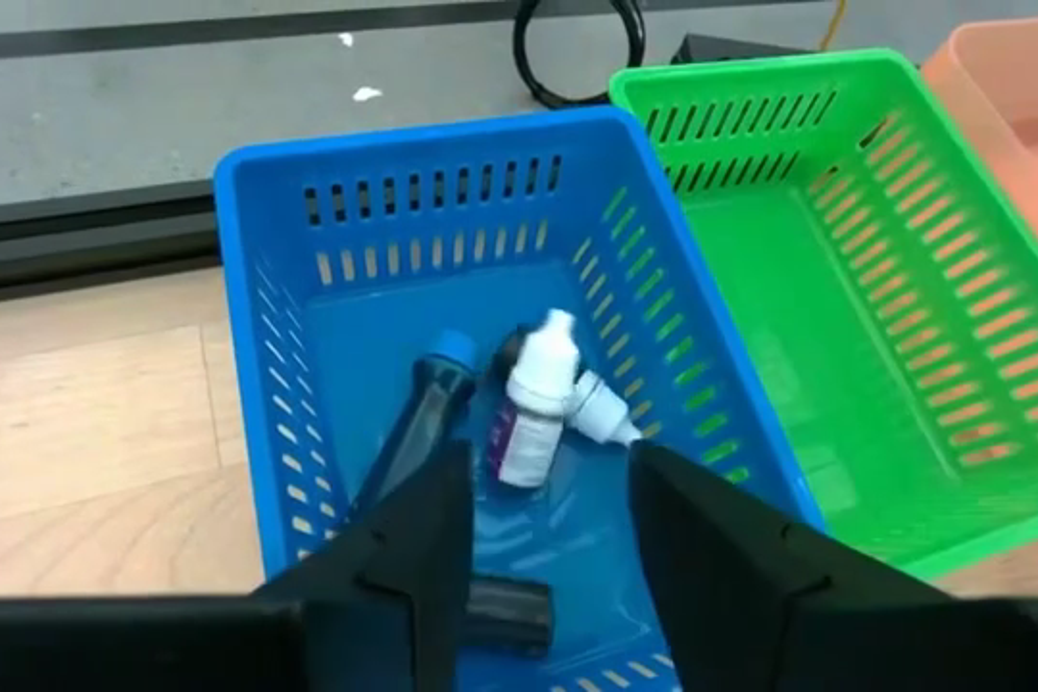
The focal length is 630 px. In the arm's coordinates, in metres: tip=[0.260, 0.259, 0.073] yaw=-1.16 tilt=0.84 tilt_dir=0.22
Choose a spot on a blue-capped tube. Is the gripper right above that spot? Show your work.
Blue-capped tube: at (431, 412)
Going straight down, the gripper lands at: (474, 540)
Gap right in the picture ≈ -0.016 m
Gap up in the picture ≈ 0.030 m
Picture right, in the arm's axes = (cos(yaw), sin(yaw)) = (cos(-1.16), sin(-1.16)) = (0.399, -0.917)
Picture up, in the arm's axes = (-sin(yaw), cos(yaw)) = (0.917, 0.399)
Move = gap right × picture right + gap up × picture up = -0.016 × (0.399, -0.917) + 0.030 × (0.917, 0.399) = (0.021, 0.027) m
Target = tip + move = (0.260, 0.259) + (0.021, 0.027) = (0.281, 0.286) m
Length of the move = √(0.021² + 0.027²) = 0.034 m
Lined up (within 0.02 m)? 0.034 ≥ 0.02, so no
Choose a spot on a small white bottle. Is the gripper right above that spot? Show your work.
Small white bottle: at (535, 393)
Going straight down, the gripper lands at: (474, 540)
Gap right in the picture ≈ 0.010 m
Gap up in the picture ≈ 0.033 m
Picture right, in the arm's axes = (cos(yaw), sin(yaw)) = (cos(-1.16), sin(-1.16)) = (0.399, -0.917)
Picture up, in the arm's axes = (-sin(yaw), cos(yaw)) = (0.917, 0.399)
Move = gap right × picture right + gap up × picture up = 0.010 × (0.399, -0.917) + 0.033 × (0.917, 0.399) = (0.034, 0.004) m
Target = tip + move = (0.260, 0.259) + (0.034, 0.004) = (0.294, 0.263) m
Length of the move = √(0.034² + 0.004²) = 0.034 m
Lined up (within 0.02 m)? 0.034 ≥ 0.02, so no
